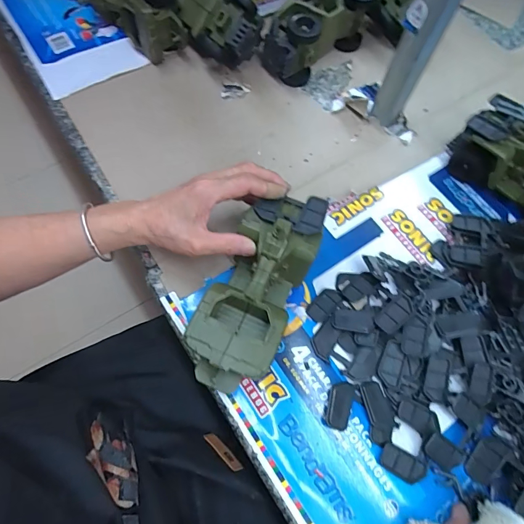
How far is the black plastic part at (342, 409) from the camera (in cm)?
36.0
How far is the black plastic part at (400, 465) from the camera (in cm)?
35.3
